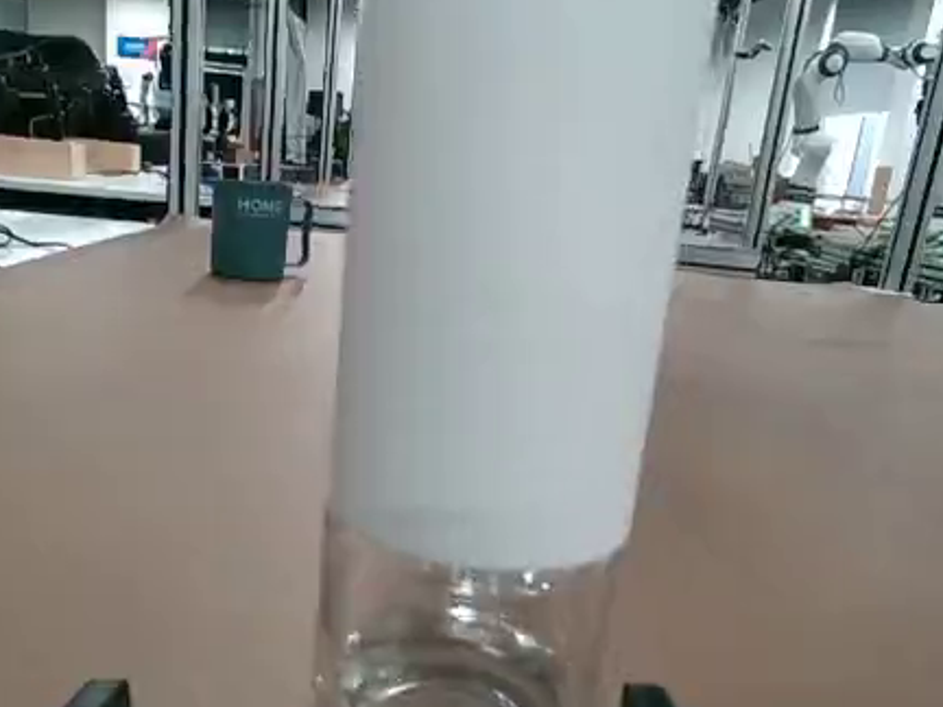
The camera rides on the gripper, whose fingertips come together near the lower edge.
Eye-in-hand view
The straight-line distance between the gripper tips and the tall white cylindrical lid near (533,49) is 112 millimeters.
